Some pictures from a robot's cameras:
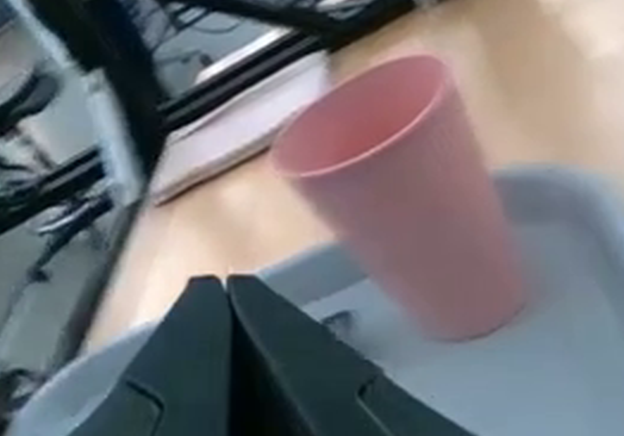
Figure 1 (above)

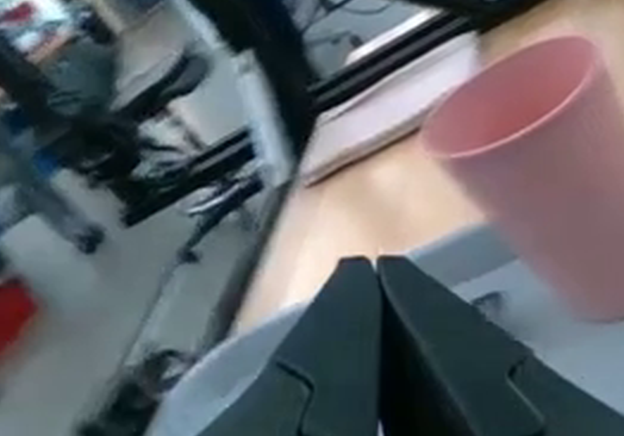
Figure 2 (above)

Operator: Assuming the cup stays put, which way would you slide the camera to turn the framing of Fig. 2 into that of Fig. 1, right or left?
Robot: Right.
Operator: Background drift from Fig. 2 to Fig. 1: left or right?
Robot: Left.
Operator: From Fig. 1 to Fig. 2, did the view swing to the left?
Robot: Yes.
